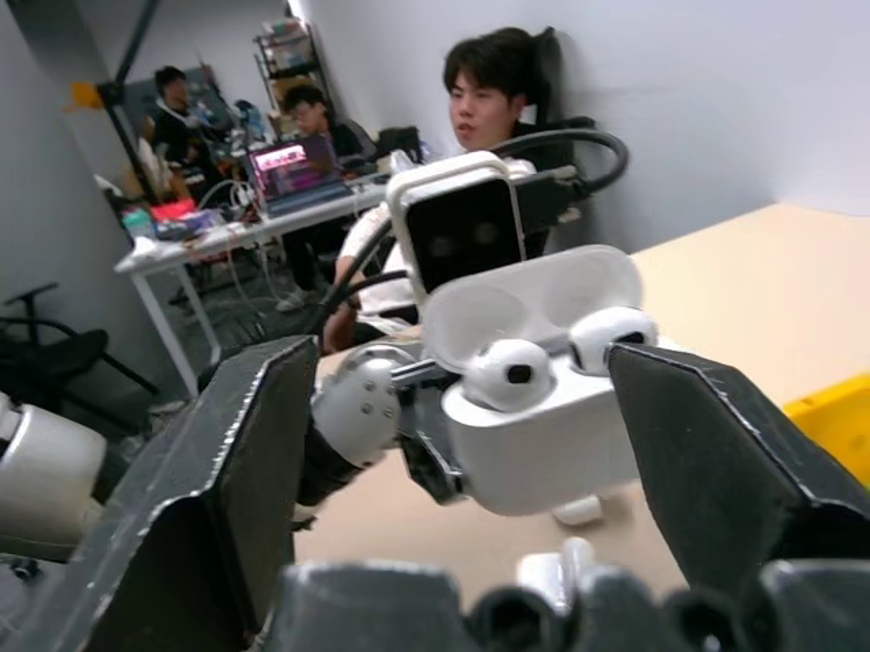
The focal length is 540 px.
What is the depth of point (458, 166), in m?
0.190
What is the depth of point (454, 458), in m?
0.141
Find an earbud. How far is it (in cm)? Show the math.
Location: (608, 326)
Edge pixels: (573, 360), (646, 314)
Span in the image = √((646 - 573)² + (360 - 314)²) = 86 px
True span ≈ 2.1 cm
Depth = focal length · true span / span in the image = 540 · 2.1 / 86 = 13.2 cm
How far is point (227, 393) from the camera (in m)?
0.070
